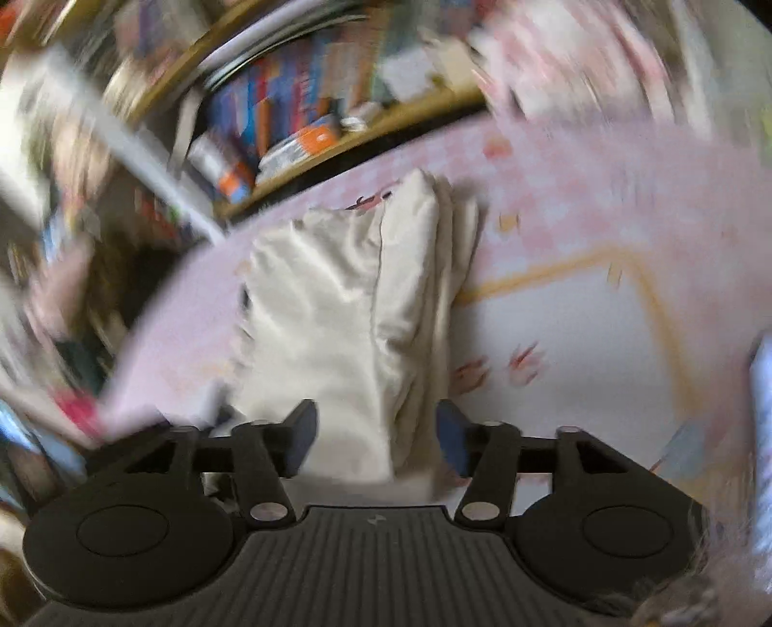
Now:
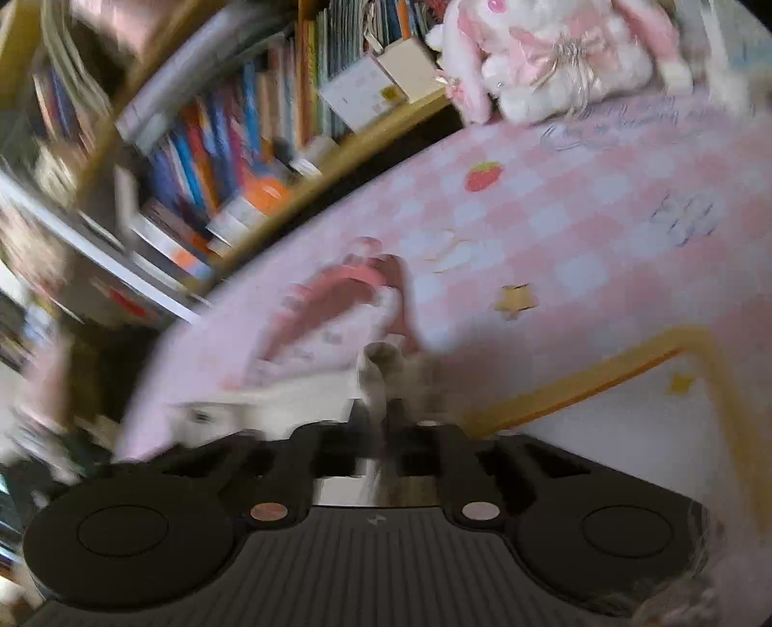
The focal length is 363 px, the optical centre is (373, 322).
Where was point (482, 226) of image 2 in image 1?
[491, 180]
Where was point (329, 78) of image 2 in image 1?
[388, 57]
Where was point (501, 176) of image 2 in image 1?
[511, 151]
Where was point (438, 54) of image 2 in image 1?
[478, 55]
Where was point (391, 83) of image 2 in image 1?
[437, 71]
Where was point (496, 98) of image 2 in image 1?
[518, 97]
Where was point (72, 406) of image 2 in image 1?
[86, 305]
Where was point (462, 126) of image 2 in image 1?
[488, 112]
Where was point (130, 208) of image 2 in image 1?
[188, 133]
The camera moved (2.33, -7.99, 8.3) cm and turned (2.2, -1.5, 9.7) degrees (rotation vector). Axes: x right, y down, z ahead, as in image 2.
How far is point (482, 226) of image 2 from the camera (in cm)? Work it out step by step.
In image 1: (491, 180)
Lens distortion: too large to triangulate
Depth by eye: about 26.2 cm
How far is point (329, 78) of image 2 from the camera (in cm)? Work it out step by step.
In image 1: (388, 57)
Lens distortion: too large to triangulate
Depth by eye: about 38.7 cm
